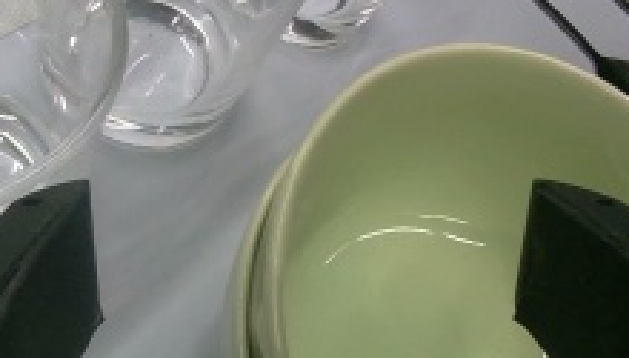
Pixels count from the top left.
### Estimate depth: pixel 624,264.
3.3 inches

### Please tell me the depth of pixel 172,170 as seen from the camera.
7.7 inches

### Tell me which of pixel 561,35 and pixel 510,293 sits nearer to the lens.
Pixel 510,293

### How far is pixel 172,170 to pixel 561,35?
8.3 inches

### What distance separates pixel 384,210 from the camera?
6.7 inches

